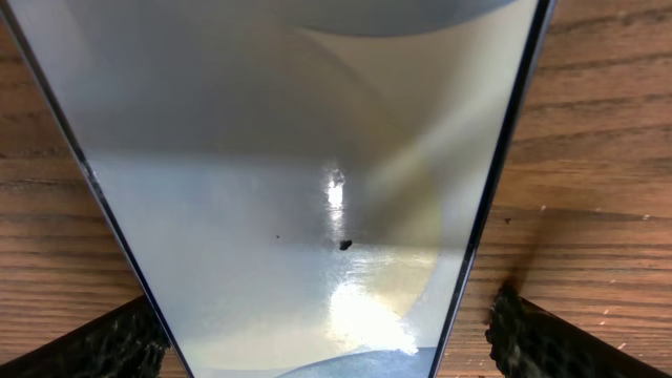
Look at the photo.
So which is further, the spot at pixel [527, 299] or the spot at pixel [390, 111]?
the spot at pixel [527, 299]
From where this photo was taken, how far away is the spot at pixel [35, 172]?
approximately 71 millimeters
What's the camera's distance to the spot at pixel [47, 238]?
approximately 82 millimeters
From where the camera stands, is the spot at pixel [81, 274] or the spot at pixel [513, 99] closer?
the spot at pixel [513, 99]
